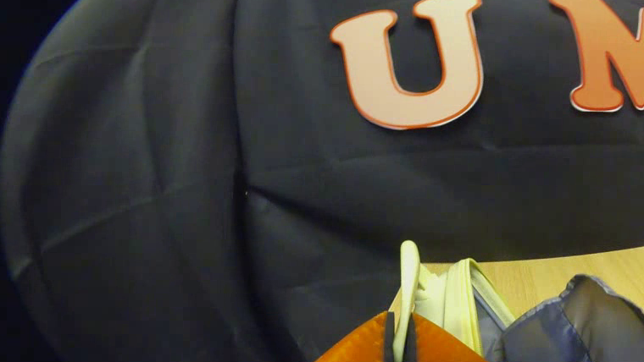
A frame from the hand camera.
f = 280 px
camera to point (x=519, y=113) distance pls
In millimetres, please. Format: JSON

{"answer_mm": 420}

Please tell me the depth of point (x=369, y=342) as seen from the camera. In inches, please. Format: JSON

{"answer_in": 3.8}

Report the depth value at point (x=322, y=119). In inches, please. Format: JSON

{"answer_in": 25.9}

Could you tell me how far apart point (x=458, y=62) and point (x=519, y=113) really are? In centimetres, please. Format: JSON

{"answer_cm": 17.1}

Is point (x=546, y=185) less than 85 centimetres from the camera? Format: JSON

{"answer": true}

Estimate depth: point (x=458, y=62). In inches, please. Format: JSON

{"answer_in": 17.0}

